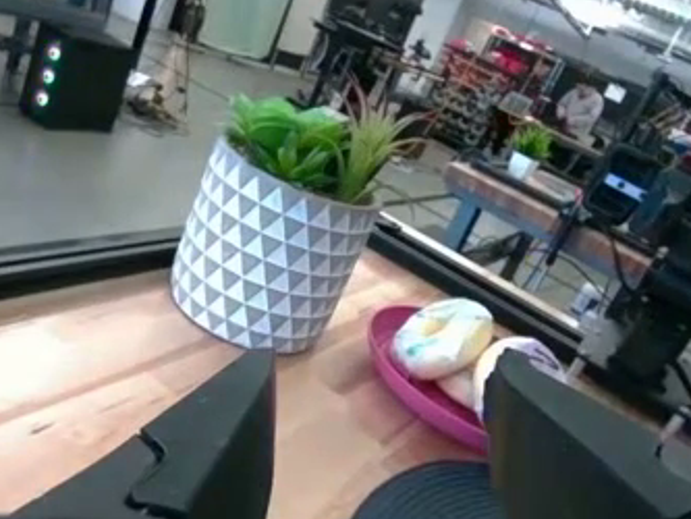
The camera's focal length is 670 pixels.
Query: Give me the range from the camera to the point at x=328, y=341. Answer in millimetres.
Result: Approx. 585 mm.
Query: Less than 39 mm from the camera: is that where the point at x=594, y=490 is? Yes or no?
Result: No.
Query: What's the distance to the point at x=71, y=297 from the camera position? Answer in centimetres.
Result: Approx. 47.5 cm.
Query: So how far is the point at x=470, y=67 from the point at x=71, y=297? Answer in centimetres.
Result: Approx. 579.2 cm.
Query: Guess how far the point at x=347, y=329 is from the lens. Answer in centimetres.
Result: Approx. 62.2 cm.
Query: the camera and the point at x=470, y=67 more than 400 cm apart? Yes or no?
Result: Yes.
